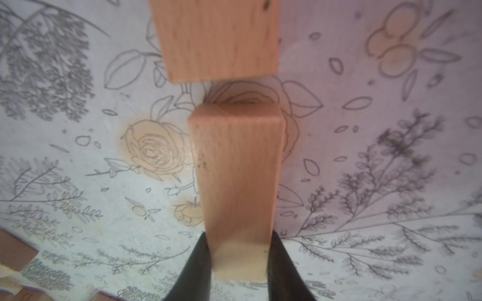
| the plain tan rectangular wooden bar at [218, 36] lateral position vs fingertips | Left 0.5 centimeters. |
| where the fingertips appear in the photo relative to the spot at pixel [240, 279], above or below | Above. |
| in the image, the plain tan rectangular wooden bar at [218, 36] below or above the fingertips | Above. |
